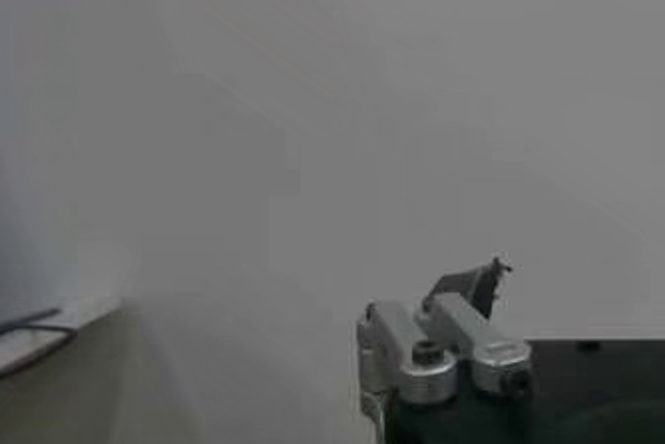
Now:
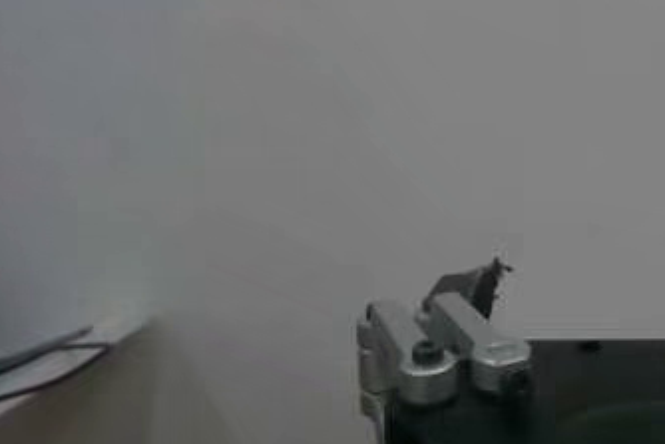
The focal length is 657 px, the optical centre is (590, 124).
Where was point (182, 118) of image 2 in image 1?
[167, 106]
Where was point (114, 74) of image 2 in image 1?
[104, 57]
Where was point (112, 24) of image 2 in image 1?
[105, 7]
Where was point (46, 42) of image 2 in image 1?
[39, 20]
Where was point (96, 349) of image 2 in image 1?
[61, 332]
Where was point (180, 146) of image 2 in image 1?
[163, 133]
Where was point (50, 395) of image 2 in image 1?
[14, 373]
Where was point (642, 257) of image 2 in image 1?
[619, 282]
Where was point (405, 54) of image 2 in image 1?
[395, 59]
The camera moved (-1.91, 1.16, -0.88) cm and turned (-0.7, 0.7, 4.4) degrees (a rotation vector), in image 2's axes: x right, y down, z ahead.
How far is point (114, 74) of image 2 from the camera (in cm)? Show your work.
Match in image 1: (104, 57)
Lens distortion: too large to triangulate
Depth ≈ 62.1 cm
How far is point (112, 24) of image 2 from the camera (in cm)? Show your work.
Match in image 1: (105, 7)
Lens distortion: too large to triangulate
Depth ≈ 61.3 cm
